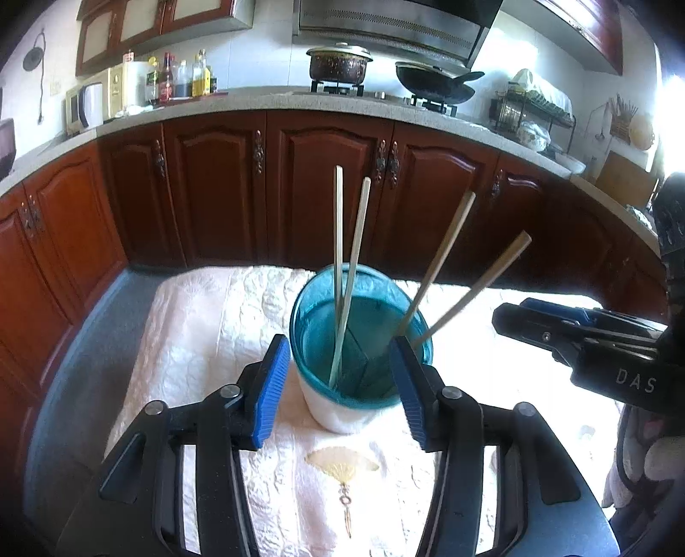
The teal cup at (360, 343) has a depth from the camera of 0.25 m.
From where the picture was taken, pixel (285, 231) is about 0.96 m away.
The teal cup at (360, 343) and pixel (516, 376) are 0.26 m apart.
